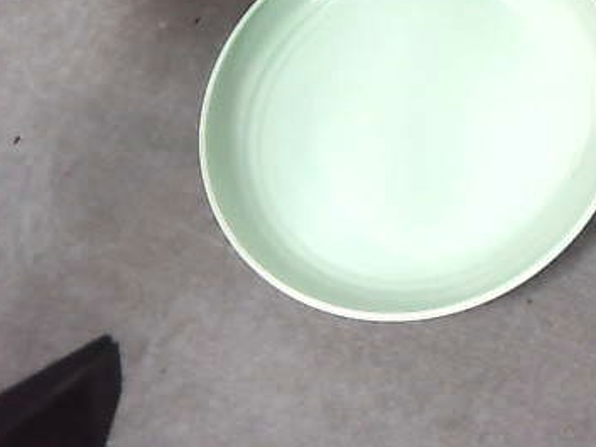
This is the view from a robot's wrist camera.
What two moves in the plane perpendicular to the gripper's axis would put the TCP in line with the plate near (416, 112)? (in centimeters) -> Right 2.1 centimeters and down 3.2 centimeters
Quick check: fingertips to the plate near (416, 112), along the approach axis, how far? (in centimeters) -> Around 25.2 centimeters
